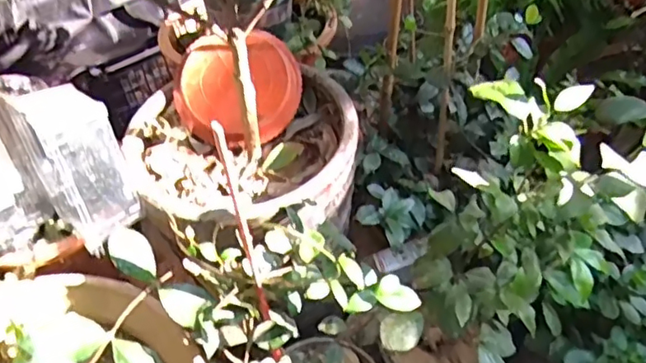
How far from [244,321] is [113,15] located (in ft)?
3.54

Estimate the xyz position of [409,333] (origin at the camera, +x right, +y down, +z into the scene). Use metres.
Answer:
(0.089, 0.157, 0.604)

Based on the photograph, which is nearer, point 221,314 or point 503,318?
point 221,314

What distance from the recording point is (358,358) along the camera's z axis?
2.802ft

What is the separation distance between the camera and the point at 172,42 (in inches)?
42.36

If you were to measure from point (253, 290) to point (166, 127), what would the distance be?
0.35 m

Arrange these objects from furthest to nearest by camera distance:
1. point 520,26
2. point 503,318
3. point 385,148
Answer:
point 385,148 > point 520,26 > point 503,318

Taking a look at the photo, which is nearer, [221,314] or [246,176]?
[221,314]

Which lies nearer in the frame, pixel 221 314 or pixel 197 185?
pixel 221 314

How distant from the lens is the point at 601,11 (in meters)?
1.11

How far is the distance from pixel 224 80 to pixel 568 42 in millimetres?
719

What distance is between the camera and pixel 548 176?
57.0cm

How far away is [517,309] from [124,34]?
46.33 inches

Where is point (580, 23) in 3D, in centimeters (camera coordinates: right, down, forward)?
(50.1, -30.7, 113.8)

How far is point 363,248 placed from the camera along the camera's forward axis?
1.23 m

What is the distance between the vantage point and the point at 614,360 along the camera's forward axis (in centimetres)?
78.9

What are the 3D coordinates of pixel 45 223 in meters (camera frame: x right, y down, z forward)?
(-0.380, 0.057, 0.801)

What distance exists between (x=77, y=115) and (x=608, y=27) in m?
0.96

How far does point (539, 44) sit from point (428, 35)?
238 mm

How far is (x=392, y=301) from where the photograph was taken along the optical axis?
59.4 centimetres

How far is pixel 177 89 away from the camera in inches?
34.74

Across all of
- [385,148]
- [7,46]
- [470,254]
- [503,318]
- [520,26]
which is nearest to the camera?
[503,318]

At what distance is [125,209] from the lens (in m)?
0.72
